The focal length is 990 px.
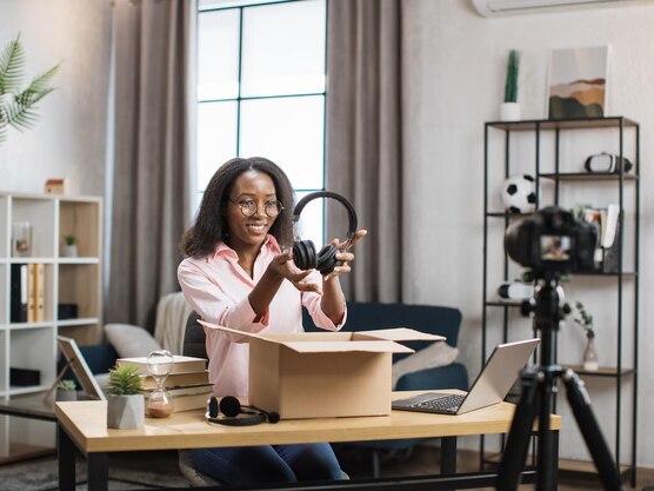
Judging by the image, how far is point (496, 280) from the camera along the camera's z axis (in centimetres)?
496

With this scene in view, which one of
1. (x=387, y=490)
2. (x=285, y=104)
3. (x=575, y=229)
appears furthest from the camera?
(x=285, y=104)

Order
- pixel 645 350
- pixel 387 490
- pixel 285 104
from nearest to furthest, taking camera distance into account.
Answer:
pixel 387 490, pixel 645 350, pixel 285 104

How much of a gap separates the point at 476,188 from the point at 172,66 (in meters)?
1.91

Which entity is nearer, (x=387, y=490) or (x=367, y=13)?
(x=387, y=490)

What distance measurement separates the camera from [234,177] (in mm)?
2670

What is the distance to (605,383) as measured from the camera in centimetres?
472

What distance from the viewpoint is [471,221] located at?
502 cm

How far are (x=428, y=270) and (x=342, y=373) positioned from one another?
3.03 meters

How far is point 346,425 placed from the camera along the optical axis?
6.72ft

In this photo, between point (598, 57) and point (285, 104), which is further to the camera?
point (285, 104)

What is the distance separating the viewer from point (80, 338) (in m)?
5.47

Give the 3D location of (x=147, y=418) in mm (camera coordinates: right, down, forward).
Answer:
(-388, 374, 2135)

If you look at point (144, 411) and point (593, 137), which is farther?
point (593, 137)

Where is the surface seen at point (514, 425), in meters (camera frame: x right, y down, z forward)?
(0.35, 0.33, 1.82)

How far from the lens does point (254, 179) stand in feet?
8.70

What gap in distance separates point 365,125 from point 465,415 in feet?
10.1

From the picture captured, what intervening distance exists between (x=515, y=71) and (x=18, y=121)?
2.54 meters

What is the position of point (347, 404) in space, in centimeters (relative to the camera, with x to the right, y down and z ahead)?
(4, 34, 213)

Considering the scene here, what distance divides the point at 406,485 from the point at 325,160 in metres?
3.27

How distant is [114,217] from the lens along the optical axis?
584 cm

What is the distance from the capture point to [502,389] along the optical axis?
93.7 inches

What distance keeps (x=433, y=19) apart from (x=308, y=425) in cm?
348
